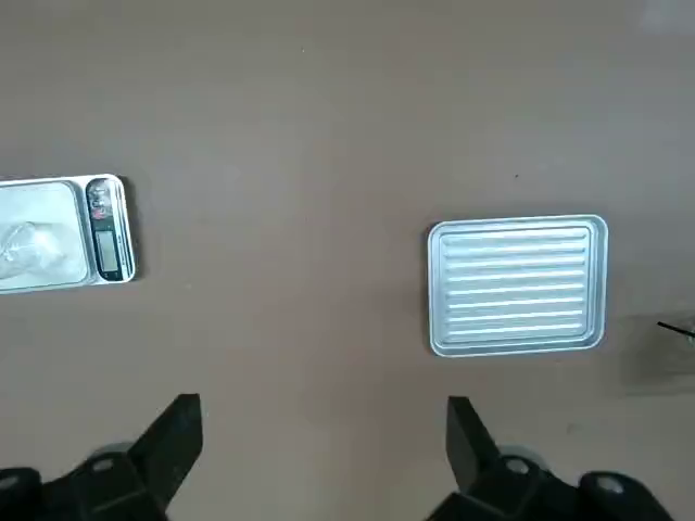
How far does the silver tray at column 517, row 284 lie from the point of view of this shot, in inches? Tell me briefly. 24.0 inches from the camera.
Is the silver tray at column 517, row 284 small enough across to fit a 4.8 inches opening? No
